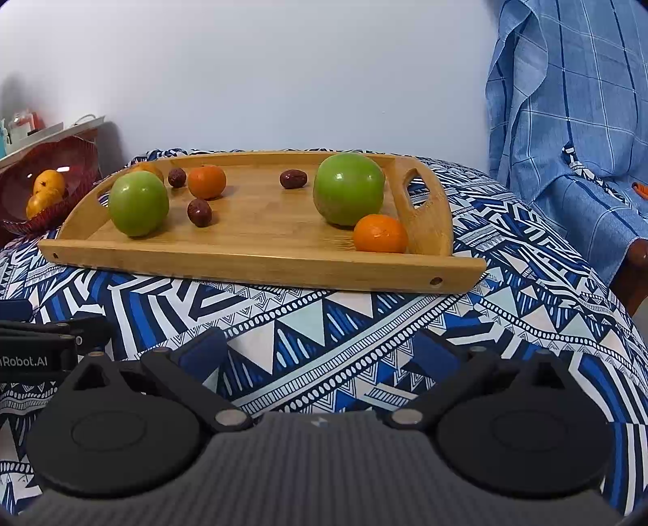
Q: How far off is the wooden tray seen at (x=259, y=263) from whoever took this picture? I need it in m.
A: 0.181 meters
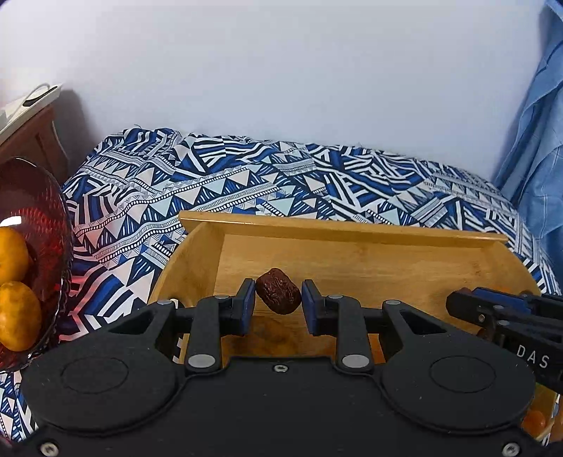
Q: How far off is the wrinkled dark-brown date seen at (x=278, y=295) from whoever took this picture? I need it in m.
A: 0.142 meters
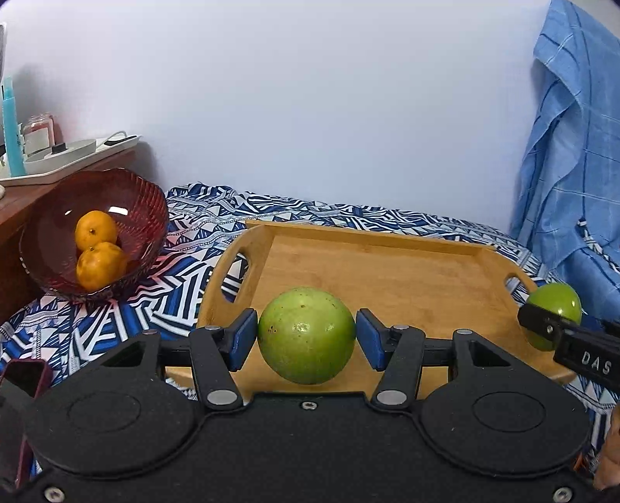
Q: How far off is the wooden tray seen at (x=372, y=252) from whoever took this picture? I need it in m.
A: 0.379 meters
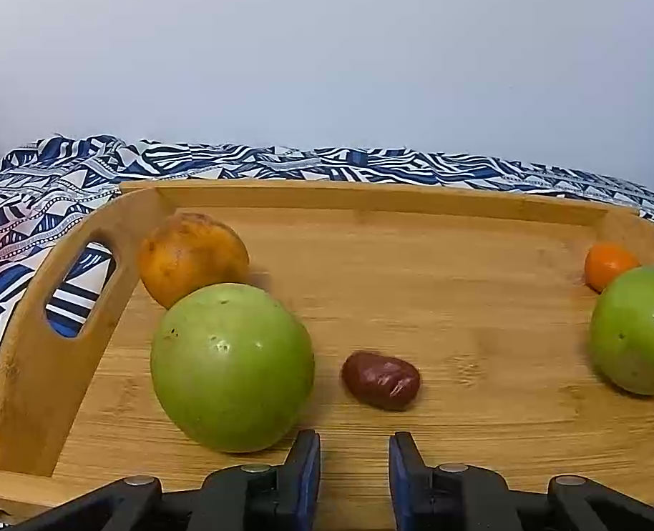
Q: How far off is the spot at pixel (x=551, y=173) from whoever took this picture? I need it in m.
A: 0.553 meters
